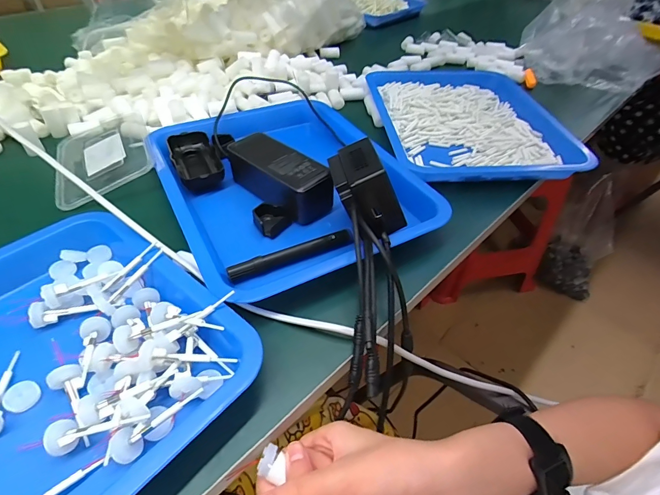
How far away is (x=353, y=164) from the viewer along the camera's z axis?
14.05 inches

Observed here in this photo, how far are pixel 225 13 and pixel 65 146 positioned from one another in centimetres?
34.5

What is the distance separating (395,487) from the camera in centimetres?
22.6

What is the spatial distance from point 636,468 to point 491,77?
1.940ft

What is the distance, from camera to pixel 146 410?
0.802ft

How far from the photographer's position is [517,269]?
1286mm

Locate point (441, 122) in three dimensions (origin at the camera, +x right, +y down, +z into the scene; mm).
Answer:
(171, -191, 573)

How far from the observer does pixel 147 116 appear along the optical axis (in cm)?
55.4

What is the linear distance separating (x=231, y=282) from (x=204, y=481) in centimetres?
15.5

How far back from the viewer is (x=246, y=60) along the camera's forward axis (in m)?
0.632

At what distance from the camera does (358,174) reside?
34.2cm

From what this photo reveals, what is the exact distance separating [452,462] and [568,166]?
16.30 inches

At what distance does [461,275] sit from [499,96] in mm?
721

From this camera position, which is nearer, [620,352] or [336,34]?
[336,34]

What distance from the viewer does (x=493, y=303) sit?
129.6 centimetres

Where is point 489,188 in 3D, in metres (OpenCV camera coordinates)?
(0.225, -0.083, 0.527)

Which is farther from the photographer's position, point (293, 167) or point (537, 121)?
point (537, 121)

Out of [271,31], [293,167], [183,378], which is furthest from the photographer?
[271,31]

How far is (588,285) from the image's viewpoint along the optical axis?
4.427 ft

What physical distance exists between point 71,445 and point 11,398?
66mm

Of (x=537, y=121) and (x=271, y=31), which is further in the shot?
(x=271, y=31)

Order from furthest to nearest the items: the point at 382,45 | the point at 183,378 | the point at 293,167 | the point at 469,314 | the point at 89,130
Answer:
the point at 469,314 → the point at 382,45 → the point at 89,130 → the point at 293,167 → the point at 183,378

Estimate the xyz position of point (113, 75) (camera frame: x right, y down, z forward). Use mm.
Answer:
(-341, -272, 597)
